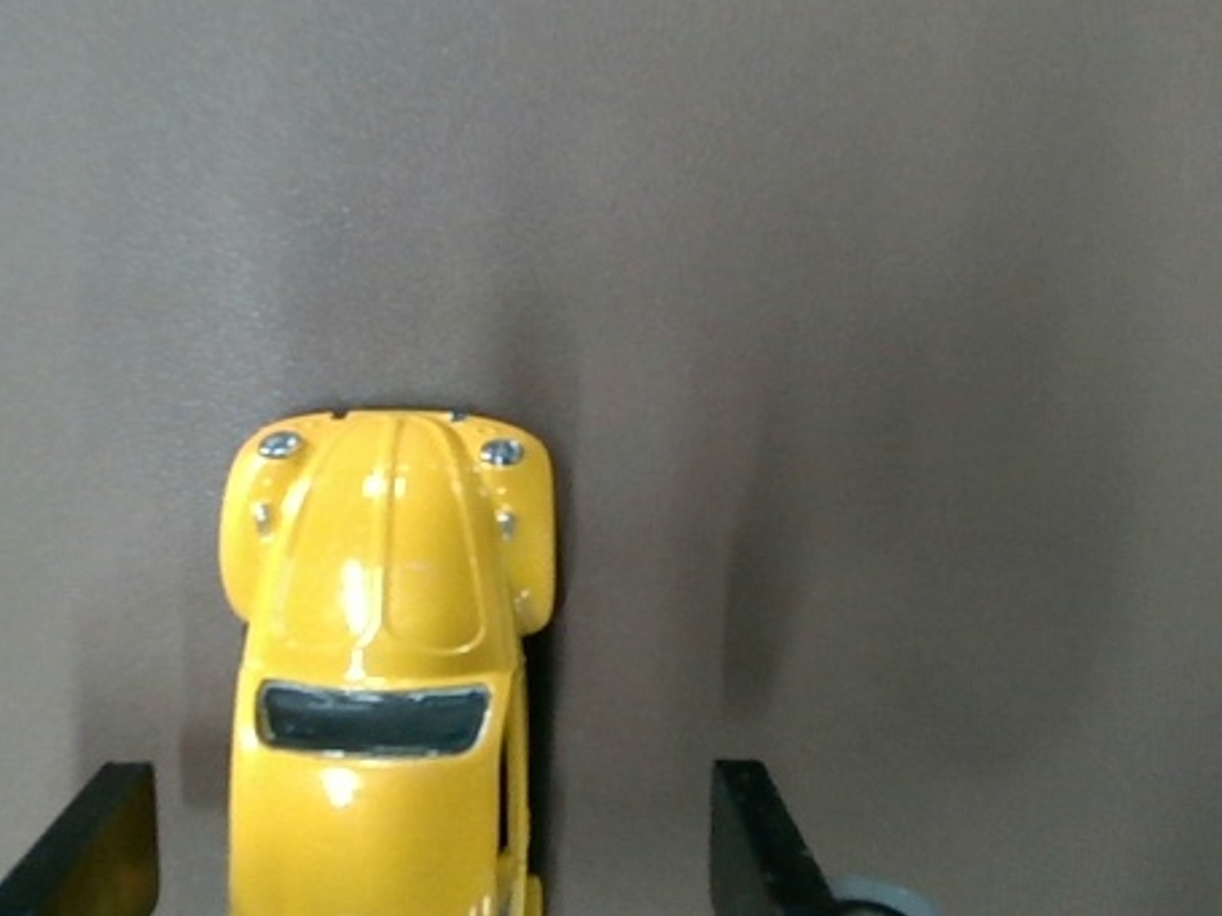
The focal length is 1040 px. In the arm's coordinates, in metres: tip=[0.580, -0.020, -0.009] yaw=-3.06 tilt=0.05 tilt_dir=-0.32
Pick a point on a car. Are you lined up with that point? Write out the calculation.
Car: pixel (388, 680)
Where the gripper would land: (434, 789)
Gap right in the picture ≈ -0.002 m
Gap up in the picture ≈ 0.028 m
Picture right, in the arm's axes = (cos(yaw), sin(yaw)) = (cos(-3.06), sin(-3.06)) = (-0.997, -0.082)
Picture up, in the arm's axes = (-sin(yaw), cos(yaw)) = (0.082, -0.997)
Move = gap right × picture right + gap up × picture up = -0.002 × (-0.997, -0.082) + 0.028 × (0.082, -0.997) = (0.004, -0.028) m
New position = tip + move = (0.580, -0.020) + (0.004, -0.028) = (0.584, -0.048) m
Length of the move = √(0.004² + (-0.028)²) = 0.028 m
Lined up (within 0.02 m)? 0.028 ≥ 0.02, so no
